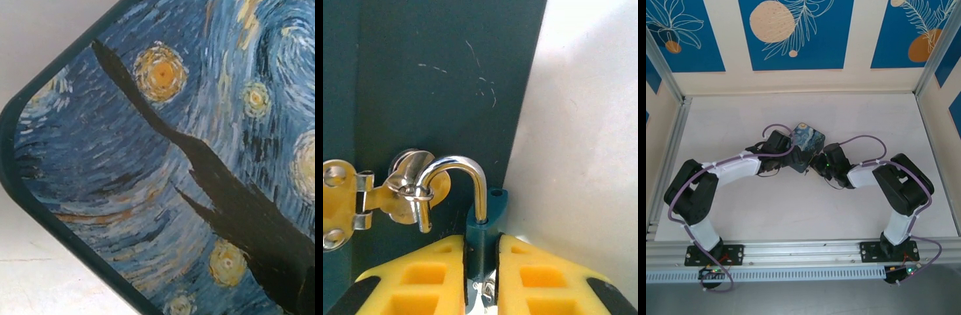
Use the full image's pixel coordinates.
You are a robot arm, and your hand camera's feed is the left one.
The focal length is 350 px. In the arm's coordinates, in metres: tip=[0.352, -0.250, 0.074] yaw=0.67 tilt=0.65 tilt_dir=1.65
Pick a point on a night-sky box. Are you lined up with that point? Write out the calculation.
Night-sky box: at (213, 151)
Spot straight below the gripper: (81, 249)
Error right in the image ≈ 0.026 m
Error up in the image ≈ 0.037 m
Image right, in the arm's axes = (cos(yaw), sin(yaw)) = (cos(0.67), sin(0.67)) = (0.784, 0.621)
Image up, in the arm's axes = (-sin(yaw), cos(yaw)) = (-0.621, 0.784)
Move = error right × image right + error up × image up = 0.026 × (0.784, 0.621) + 0.037 × (-0.621, 0.784) = (-0.003, 0.045) m
Target = tip + move = (0.352, -0.250) + (-0.003, 0.045) = (0.349, -0.205) m
Distance to move = √((-0.003)² + 0.045²) = 0.045 m
Lined up (within 0.02 m)? 0.045 ≥ 0.02, so no
